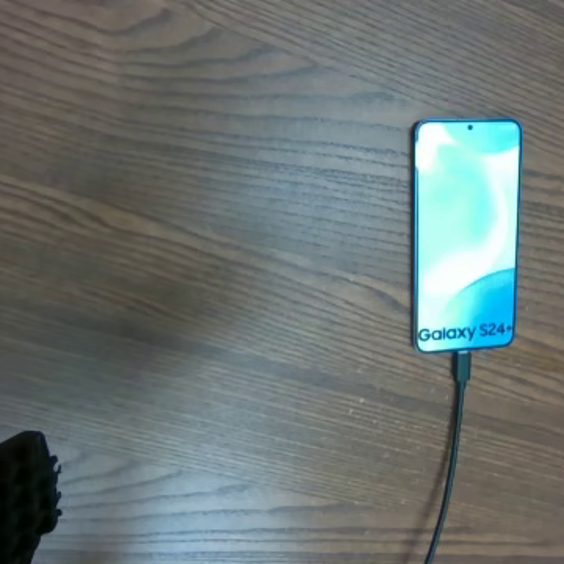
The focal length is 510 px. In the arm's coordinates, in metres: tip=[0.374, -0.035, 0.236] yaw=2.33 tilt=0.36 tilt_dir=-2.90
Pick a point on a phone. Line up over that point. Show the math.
Phone: at (466, 149)
Spot straight below the gripper: (228, 279)
Gap right in the picture ≈ 0.155 m
Gap up in the picture ≈ 0.086 m
Picture right, in the arm's axes = (cos(yaw), sin(yaw)) = (cos(2.33), sin(2.33)) = (-0.688, 0.725)
Picture up, in the arm's axes = (-sin(yaw), cos(yaw)) = (-0.725, -0.688)
Move = gap right * picture right + gap up * picture up = 0.155 * (-0.688, 0.725) + 0.086 * (-0.725, -0.688) = (-0.169, 0.053) m
Target = tip + move = (0.374, -0.035) + (-0.169, 0.053) = (0.205, 0.018) m
Length of the move = sqrt((-0.169)^2 + 0.053^2) = 0.177 m
Lined up before moving (within 0.02 m)? 0.177 >= 0.02, so no
